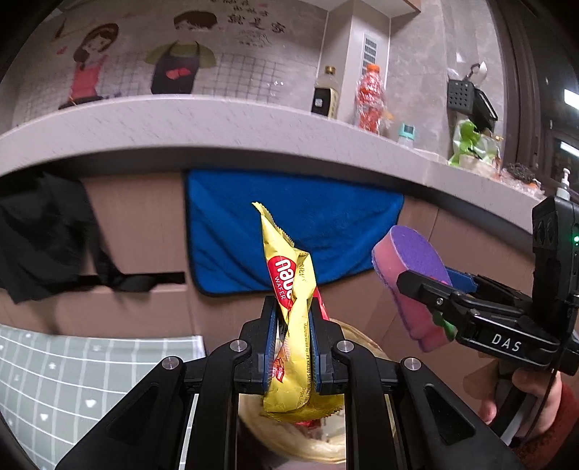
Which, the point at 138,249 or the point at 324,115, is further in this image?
the point at 324,115

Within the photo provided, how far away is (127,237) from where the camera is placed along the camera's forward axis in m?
0.217

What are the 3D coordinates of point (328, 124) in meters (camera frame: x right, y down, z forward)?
(0.046, -0.144, 0.237)

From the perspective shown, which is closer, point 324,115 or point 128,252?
point 128,252

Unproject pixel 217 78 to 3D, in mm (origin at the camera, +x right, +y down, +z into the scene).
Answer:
(-255, -582, 591)

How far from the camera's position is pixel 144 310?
0.263 m

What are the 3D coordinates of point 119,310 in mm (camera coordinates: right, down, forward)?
(-250, 97, 245)

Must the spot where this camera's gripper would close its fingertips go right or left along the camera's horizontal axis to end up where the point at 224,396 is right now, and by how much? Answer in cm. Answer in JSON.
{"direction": "left", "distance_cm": 1.8}

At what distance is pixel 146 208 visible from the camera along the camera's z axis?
214mm

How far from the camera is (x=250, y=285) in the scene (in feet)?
1.007

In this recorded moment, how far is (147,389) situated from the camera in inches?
1.80

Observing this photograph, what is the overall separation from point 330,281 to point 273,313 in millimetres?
289

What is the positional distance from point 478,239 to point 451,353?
22.1 cm

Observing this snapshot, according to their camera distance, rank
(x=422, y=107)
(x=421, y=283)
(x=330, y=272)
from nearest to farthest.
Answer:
(x=421, y=283) < (x=330, y=272) < (x=422, y=107)

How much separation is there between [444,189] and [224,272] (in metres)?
0.387

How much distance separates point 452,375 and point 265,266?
42.1 cm

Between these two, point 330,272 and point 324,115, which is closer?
point 330,272

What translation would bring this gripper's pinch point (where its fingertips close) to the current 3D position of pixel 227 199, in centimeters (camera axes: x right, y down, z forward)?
(-7.2, -8.5, 11.2)

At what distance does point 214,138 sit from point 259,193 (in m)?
0.086

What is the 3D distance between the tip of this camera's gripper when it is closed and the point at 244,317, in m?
0.237

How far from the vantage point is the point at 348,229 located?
34.0cm

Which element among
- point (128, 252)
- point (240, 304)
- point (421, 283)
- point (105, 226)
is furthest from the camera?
point (240, 304)

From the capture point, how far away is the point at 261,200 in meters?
0.262

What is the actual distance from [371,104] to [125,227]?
2.096 feet

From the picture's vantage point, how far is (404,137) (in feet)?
1.758

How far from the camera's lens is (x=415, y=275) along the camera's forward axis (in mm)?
139

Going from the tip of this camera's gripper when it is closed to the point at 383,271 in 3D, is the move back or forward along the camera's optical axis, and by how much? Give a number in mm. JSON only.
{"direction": "forward", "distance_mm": 31}
